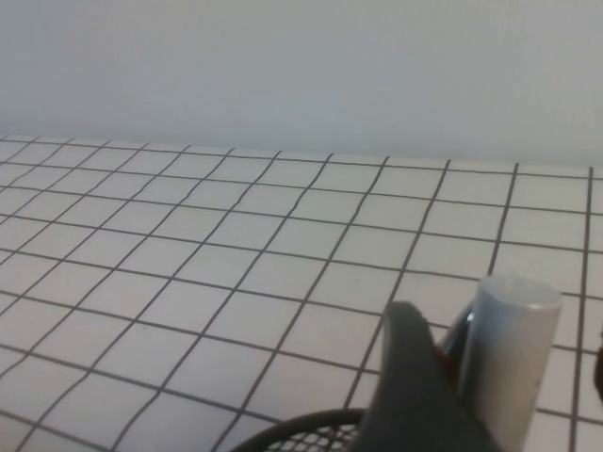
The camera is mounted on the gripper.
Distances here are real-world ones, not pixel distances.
How distant is the spot at pixel x=171, y=267 from the spot at pixel x=163, y=29?

21.9 centimetres

Give the depth of the spot at pixel x=308, y=41 relative to the camera.

44.3 centimetres

What's the spatial distance between the spot at pixel x=374, y=56 and the spot at pixel x=317, y=360?

24.1 centimetres

Tell me how far into the scene the spot at pixel x=171, y=267 sits, measured from the camera.

39.9 centimetres

How much further from the camera does the spot at pixel x=163, y=29 appear to be than the spot at pixel x=317, y=360?

18.4 centimetres

